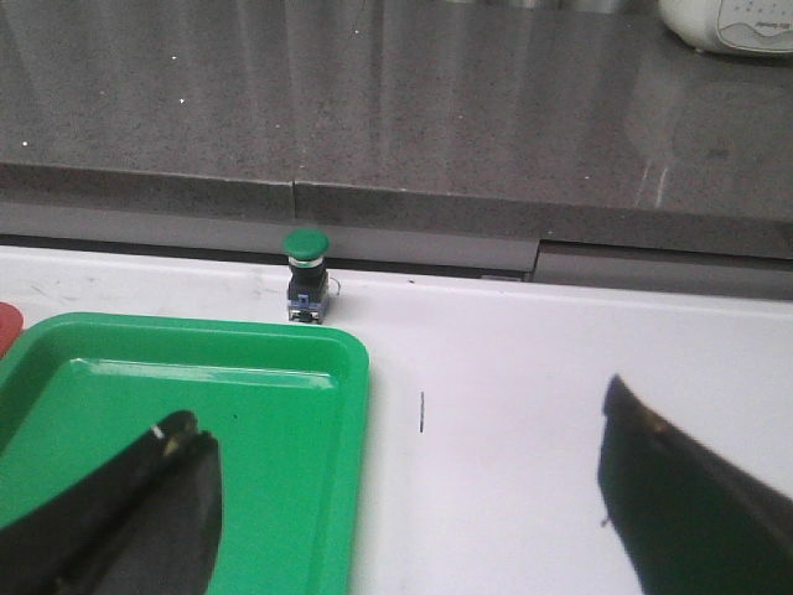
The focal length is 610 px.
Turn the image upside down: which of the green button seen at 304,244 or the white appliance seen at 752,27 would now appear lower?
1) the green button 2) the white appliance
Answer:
2
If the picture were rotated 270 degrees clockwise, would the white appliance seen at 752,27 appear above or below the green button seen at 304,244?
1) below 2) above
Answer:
2
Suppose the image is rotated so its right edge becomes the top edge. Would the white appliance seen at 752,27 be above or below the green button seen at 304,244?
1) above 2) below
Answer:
1
